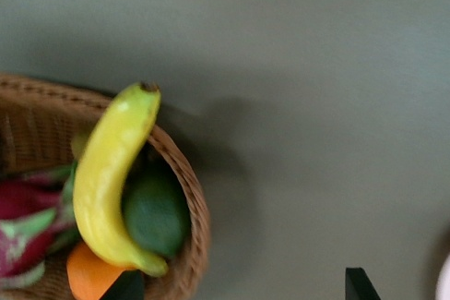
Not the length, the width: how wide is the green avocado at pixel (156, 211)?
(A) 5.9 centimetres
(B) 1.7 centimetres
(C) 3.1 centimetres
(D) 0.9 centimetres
A

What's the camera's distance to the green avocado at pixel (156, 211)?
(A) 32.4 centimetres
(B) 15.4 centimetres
A

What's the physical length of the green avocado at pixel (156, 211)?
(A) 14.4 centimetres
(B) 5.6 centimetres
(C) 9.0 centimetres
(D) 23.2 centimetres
C

